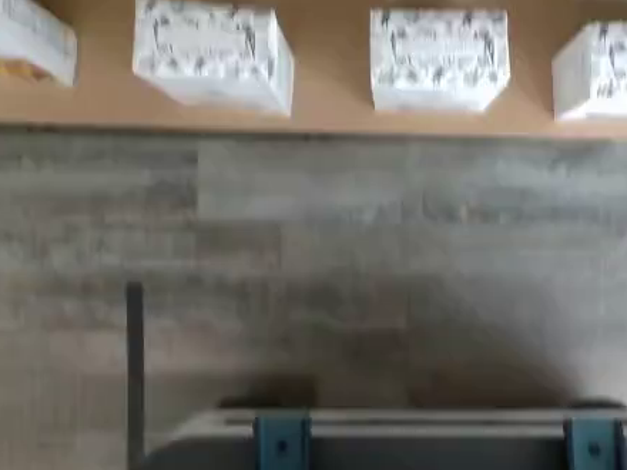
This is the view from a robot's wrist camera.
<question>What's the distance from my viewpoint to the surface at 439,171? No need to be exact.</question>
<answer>roughly 39 inches</answer>
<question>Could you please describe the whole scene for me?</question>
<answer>The camera looks down on a grey-brown surface with a wood-plank pattern, with a tan strip along the top that holds white boxes with dark printed patterns. At the bottom edge there is a dark and silver mechanical part with blue-grey pieces, and a thin dark bar stands out at the lower left.</answer>
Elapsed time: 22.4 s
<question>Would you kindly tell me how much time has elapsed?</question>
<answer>The elapsed time is 22.4 seconds.</answer>
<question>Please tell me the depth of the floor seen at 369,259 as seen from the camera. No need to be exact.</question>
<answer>roughly 39 inches</answer>
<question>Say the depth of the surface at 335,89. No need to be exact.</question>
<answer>roughly 36 inches</answer>
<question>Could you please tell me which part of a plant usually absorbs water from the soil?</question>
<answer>The roots</answer>
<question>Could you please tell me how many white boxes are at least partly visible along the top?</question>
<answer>Four boxes</answer>
